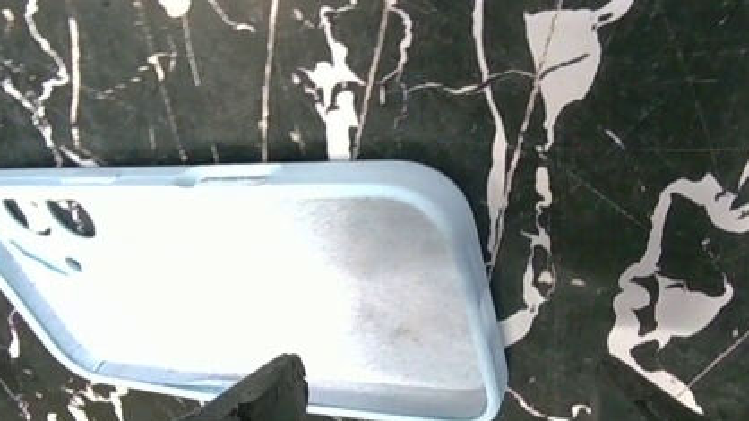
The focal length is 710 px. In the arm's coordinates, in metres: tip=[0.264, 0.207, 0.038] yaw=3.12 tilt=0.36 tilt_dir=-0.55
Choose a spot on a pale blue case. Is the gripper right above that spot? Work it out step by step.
Pale blue case: pixel (162, 280)
Spot straight below the gripper: (471, 316)
Error right in the image ≈ -0.093 m
Error up in the image ≈ -0.017 m, ignoring height (the point only appears above the landing spot because of the viewpoint)
Image right, in the arm's axes = (cos(yaw), sin(yaw)) = (cos(3.12), sin(3.12)) = (-1.000, 0.022)
Image up, in the arm's axes = (-sin(yaw), cos(yaw)) = (-0.022, -1.000)
Move = error right × image right + error up × image up = -0.093 × (-1.000, 0.022) + (-0.017) × (-0.022, -1.000) = (0.093, 0.015) m
New position = tip + move = (0.264, 0.207) + (0.093, 0.015) = (0.357, 0.222) m
Distance to move = √(0.093² + 0.015²) = 0.094 m
Lined up (within 0.02 m)? 0.094 ≥ 0.02, so no
